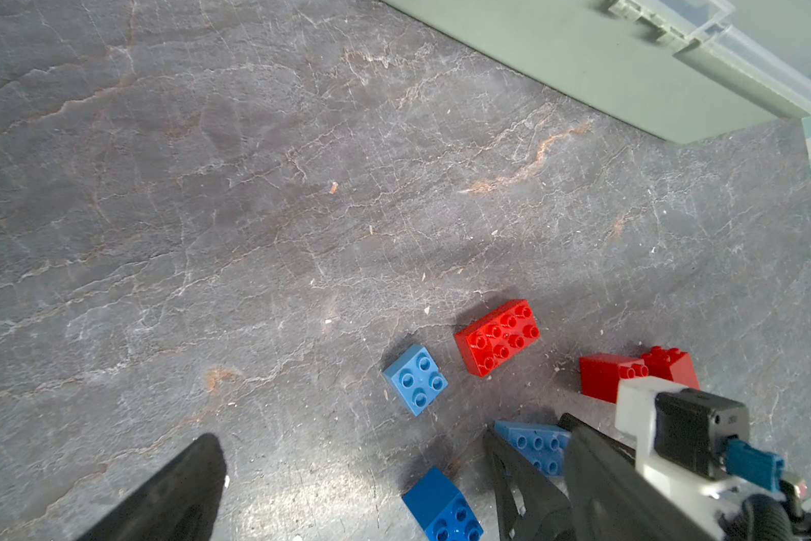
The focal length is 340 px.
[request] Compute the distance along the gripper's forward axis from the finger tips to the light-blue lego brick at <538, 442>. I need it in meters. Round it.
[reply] 0.12
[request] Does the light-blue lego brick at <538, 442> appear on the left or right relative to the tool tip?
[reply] right
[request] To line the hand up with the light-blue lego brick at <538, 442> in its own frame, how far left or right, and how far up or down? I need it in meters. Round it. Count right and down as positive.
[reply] 0.12, 0.15
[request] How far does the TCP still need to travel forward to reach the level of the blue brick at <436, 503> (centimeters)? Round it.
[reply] 7
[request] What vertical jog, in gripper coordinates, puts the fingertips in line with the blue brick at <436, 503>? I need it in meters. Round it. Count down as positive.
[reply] 0.15
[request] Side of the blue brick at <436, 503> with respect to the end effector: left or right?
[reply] right
